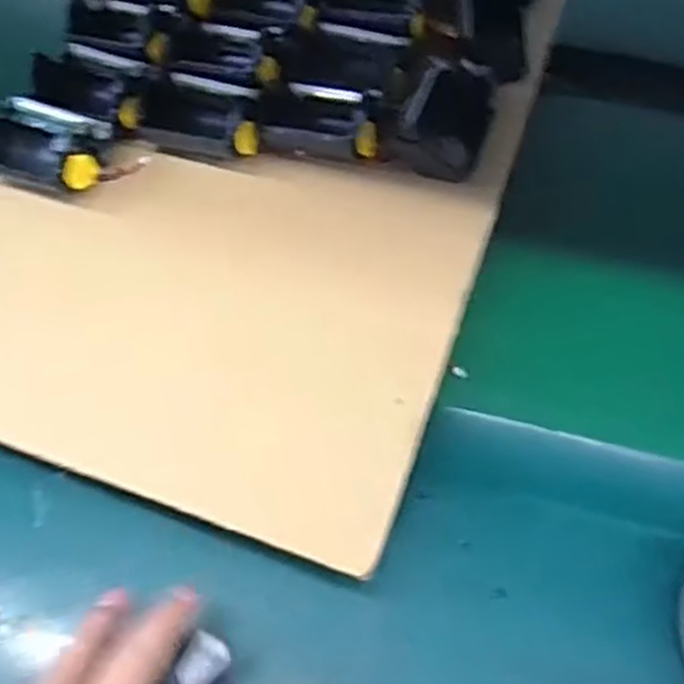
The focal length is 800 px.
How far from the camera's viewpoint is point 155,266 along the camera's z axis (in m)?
0.474

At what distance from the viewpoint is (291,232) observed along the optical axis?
0.479 meters

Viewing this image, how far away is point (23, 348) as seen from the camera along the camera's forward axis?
44.2 cm

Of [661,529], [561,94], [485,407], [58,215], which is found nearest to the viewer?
[661,529]

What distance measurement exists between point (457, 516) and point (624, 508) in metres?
0.090

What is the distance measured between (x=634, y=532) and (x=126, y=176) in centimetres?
35.9

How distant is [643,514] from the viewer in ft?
1.413

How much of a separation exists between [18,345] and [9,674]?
0.573 ft

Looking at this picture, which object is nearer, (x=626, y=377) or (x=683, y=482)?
(x=683, y=482)

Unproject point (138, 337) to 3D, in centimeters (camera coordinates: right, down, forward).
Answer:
(-11.8, -0.2, 46.2)

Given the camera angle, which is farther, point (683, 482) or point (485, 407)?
point (485, 407)

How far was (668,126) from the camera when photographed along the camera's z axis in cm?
60.5

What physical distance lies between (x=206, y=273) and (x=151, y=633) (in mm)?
210

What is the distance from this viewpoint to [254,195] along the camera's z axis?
19.13 inches

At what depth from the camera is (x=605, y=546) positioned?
1.412 ft

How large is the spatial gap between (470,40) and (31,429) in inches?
14.17

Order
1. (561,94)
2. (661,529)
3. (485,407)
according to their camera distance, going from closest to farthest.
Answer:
(661,529) < (485,407) < (561,94)

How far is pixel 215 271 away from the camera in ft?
1.558

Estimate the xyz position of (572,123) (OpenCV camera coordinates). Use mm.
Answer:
(176, -167, 604)

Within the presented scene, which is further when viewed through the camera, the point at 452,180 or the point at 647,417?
the point at 647,417

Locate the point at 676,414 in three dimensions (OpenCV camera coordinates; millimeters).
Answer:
(238, 51, 568)

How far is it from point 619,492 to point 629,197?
26.5 cm

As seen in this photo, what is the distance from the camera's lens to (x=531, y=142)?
603mm
